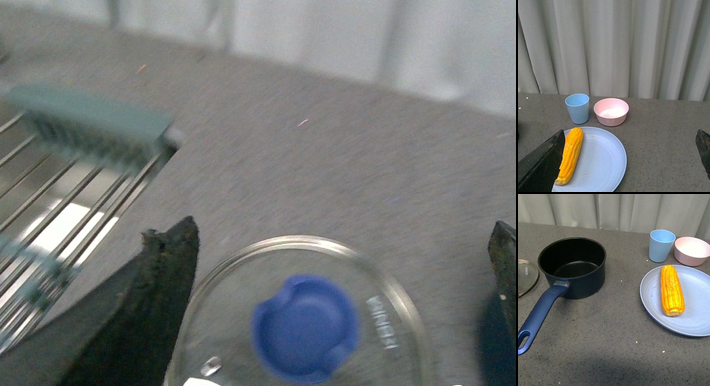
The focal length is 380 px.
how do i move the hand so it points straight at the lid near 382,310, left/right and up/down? 1.8 inches right, then 6.4 inches down.
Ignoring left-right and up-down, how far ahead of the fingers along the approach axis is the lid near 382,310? 4.1 inches.
